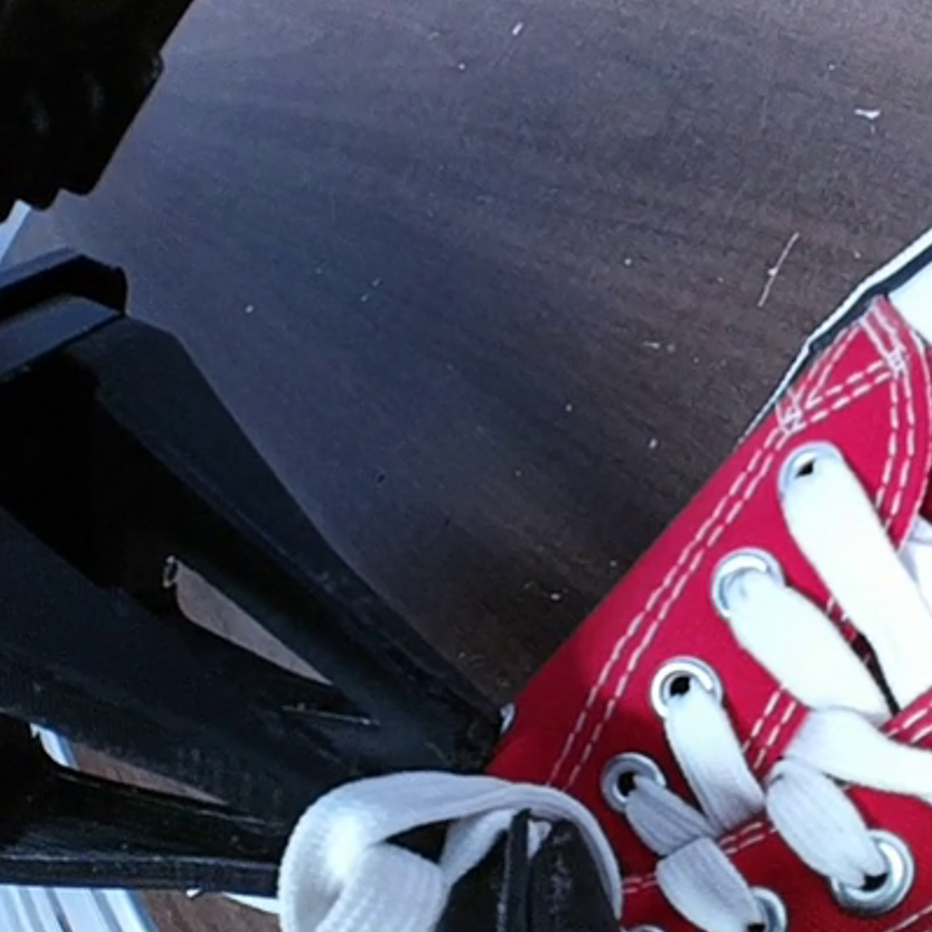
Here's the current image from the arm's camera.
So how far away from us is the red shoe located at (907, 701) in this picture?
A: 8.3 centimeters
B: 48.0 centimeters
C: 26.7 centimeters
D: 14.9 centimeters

A

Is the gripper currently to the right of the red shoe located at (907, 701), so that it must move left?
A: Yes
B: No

B

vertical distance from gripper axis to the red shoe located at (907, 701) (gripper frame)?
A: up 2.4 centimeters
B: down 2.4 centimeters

A

